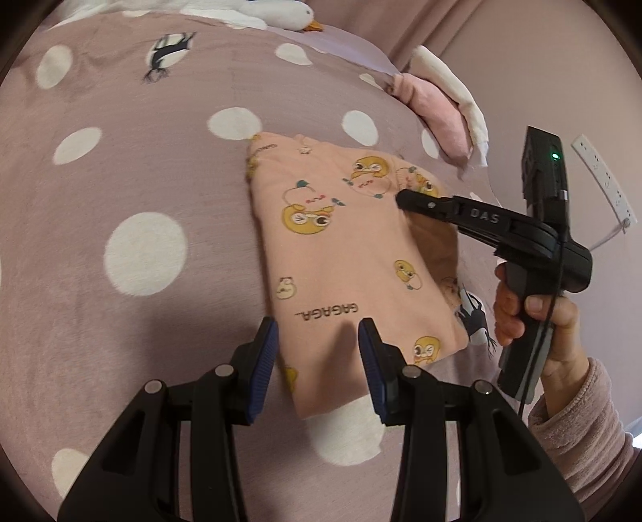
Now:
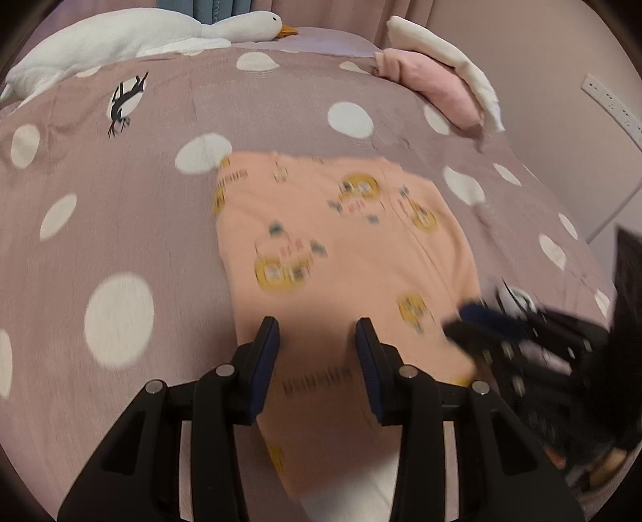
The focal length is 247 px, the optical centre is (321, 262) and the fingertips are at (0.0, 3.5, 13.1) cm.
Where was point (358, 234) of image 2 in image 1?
[367, 206]
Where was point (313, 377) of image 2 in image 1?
[328, 308]
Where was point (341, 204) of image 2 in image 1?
[351, 185]
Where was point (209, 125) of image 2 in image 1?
[244, 100]
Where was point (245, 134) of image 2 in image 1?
[274, 117]
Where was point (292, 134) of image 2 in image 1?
[312, 126]
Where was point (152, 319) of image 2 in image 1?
[183, 253]
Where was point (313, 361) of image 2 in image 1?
[329, 295]
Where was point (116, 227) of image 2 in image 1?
[148, 169]
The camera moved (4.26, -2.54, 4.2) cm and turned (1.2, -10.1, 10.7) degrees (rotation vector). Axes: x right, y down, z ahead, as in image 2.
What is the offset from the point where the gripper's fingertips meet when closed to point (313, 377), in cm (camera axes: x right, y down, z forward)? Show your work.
Match in image 1: (328, 308)
Lens distortion: small
Corrected for the turn = (328, 308) rotated by (-1.2, 10.1, -10.7) degrees = (381, 308)
Shift in y = 308 - 377 = -69 px
Pixels from centre = 308 - 262 = 46 px
Depth = (focal length * move down - pixels from centre * move ahead) / shift = (247 * (-2.54) - 46 * 4.2) / (-69) = (-627.38 - 193.2) / (-69) = -820.58 / (-69) = 11.9 cm
Right of the camera: about -0.4 cm
Down from the camera: about 6.0 cm
Offset = (right, down, depth) - fingertips = (-0.4, 6.0, 11.9) - (0.0, 3.5, 13.1) = (-0.4, 2.5, -1.2) cm
Between the fingers? no
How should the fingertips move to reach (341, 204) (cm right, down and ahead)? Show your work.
Match in image 1: (351, 185)
Lens distortion: small
Corrected for the turn = (351, 185) rotated by (-1.2, 10.1, -10.7) degrees = (381, 180)
Shift in x = 381 - 341 = 40 px
Pixels from centre = 381 - 321 = 60 px
Depth = (focal length * move right - pixels from centre * move ahead) / shift = (247 * 4.26 - 60 * 4.2) / 40 = (1052.22 - 252) / 40 = 800.22 / 40 = 20.0 cm
Right of the camera = (x - centre x) * depth / focal length = (341 - 321) * 20.0 / 247 = 1.6 cm
Down from the camera = (y - centre y) * depth / focal length = (204 - 262) * 20.0 / 247 = -4.7 cm
Offset = (right, down, depth) - fingertips = (1.6, -4.7, 20.0) - (0.0, 3.5, 13.1) = (1.6, -8.2, 6.9) cm
Between the fingers? no
